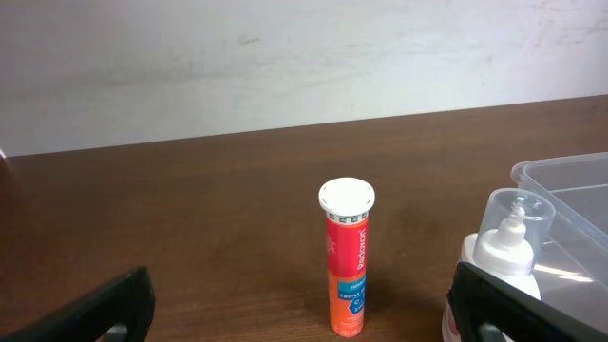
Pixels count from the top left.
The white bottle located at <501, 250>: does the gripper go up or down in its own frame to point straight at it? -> down
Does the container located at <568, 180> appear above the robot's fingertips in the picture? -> yes
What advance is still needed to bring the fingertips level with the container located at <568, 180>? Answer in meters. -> 0.17
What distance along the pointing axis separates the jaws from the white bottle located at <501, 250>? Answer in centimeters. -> 8
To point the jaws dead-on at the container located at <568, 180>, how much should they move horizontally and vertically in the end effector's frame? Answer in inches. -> right 9, down 2
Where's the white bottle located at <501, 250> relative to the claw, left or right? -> right
